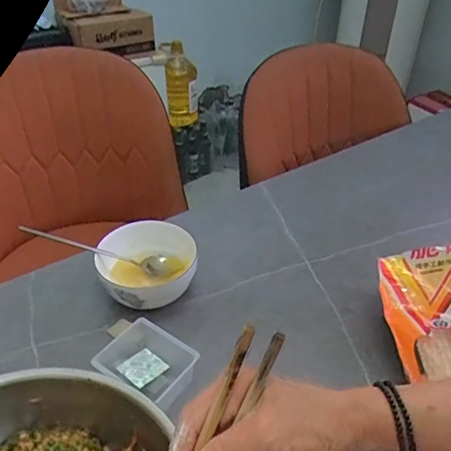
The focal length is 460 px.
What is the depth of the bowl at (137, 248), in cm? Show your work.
Edge pixels: (93, 263), (197, 263)
Physical span parallel to the image plane ~ 13.6 cm
Apparent span = 197 - 93 = 104 px
Depth = focal length * physical span / apparent span = 460 * 13.6 / 104 = 60.2 cm
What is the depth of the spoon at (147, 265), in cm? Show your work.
Edge pixels: (20, 230), (181, 265)
Physical span parallel to the image plane ~ 20.9 cm
Apparent span = sqrt((181 - 20)**2 + (265 - 230)**2) = 165 px
Depth = focal length * physical span / apparent span = 460 * 20.9 / 165 = 58.3 cm
